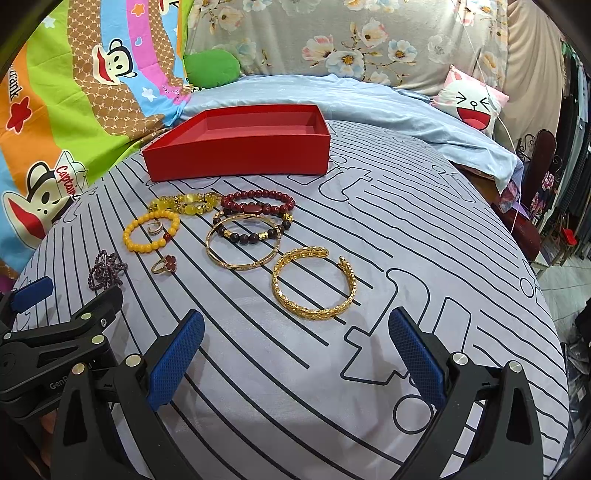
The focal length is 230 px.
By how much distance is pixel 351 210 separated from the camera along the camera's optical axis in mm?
216

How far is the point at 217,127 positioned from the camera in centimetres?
41.6

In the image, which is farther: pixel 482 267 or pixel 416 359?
pixel 482 267

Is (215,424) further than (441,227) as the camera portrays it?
No

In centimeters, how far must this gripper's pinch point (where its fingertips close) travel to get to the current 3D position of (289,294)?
2.3

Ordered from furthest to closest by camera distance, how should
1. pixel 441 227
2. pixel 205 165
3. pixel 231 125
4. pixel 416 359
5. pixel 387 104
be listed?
pixel 387 104
pixel 231 125
pixel 205 165
pixel 441 227
pixel 416 359

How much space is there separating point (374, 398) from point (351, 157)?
0.997 feet

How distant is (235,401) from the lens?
9.8cm

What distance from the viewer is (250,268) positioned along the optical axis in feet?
0.543

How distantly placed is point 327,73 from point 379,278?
1.345 m

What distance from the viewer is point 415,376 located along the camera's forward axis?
7.5 cm

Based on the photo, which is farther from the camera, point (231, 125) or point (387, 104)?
point (387, 104)

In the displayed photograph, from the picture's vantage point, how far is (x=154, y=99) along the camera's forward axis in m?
0.477

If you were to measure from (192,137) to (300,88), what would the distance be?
0.554 metres

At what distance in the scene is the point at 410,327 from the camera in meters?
0.089

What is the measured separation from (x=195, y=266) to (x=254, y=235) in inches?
2.10

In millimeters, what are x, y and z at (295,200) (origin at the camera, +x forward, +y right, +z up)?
(227, -1, 49)

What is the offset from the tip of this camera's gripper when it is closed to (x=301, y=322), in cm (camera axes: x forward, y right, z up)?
(0.6, 0.2, -0.8)

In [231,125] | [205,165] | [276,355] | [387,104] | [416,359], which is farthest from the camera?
[387,104]

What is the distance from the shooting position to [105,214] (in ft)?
0.705

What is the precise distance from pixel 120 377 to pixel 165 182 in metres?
0.272

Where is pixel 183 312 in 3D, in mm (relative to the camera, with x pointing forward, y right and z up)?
(136, -76, -42)

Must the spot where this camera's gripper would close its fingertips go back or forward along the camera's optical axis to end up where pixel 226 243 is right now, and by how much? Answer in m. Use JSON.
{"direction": "forward", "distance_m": 0.054}

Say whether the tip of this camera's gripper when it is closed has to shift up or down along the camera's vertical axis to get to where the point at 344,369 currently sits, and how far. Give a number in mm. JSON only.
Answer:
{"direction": "down", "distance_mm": 31}

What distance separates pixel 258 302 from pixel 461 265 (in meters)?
0.174

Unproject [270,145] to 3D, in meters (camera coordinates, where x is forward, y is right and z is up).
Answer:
(0.231, -0.028, 0.113)

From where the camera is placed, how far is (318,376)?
111 millimetres
